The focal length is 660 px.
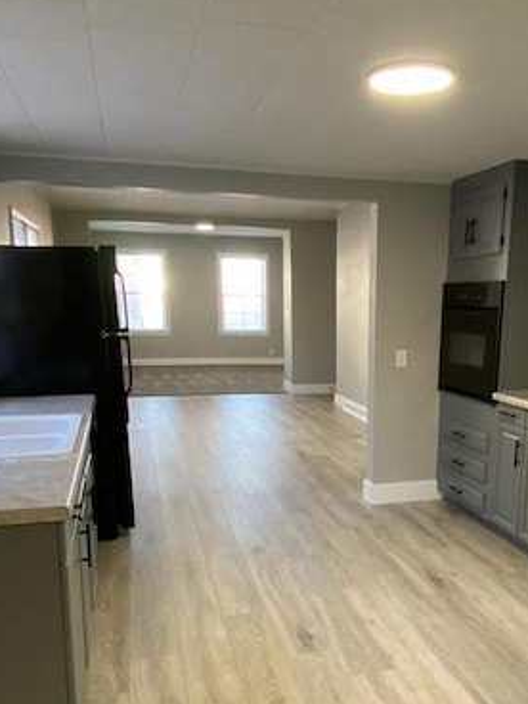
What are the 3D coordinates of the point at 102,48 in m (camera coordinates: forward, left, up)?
(2.49, 0.53, 1.01)

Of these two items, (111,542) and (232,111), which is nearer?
(232,111)

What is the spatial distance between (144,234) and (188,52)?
917 cm

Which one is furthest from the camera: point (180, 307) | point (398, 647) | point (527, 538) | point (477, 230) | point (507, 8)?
point (180, 307)

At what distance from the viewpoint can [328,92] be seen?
2.83m

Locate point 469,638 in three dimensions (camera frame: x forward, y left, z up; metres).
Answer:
(2.84, -0.96, -1.33)

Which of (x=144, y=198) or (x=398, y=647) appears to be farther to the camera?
(x=144, y=198)

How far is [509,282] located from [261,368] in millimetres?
8205

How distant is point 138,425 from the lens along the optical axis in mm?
7547

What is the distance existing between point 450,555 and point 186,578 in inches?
62.0

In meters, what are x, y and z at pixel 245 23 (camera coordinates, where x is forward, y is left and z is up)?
(2.19, 0.04, 0.97)

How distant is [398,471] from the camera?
4.86 metres

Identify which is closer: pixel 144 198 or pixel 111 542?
pixel 111 542

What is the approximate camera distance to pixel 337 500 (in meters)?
4.90

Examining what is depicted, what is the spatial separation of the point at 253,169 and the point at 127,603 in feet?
9.15

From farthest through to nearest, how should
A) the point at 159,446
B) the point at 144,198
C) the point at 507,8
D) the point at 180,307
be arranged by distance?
the point at 180,307, the point at 144,198, the point at 159,446, the point at 507,8

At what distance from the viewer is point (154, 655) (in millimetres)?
2805

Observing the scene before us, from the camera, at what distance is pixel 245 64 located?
8.36ft

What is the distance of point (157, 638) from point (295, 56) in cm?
244

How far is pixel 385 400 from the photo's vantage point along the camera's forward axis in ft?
15.8

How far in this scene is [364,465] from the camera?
18.9 feet

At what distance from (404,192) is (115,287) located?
82.1 inches

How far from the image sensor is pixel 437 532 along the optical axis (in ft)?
13.8
